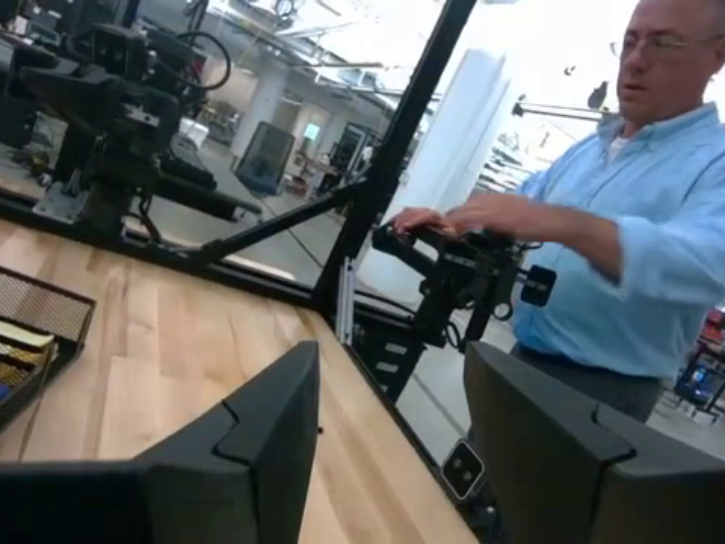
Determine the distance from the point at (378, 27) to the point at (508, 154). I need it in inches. ~60.5in.
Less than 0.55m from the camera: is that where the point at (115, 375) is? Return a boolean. True
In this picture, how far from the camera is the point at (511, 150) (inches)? ~163.6in.
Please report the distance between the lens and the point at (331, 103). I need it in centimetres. ~342.7cm.
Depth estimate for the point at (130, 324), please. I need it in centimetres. ~40.2cm.
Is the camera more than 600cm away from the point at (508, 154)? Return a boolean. False
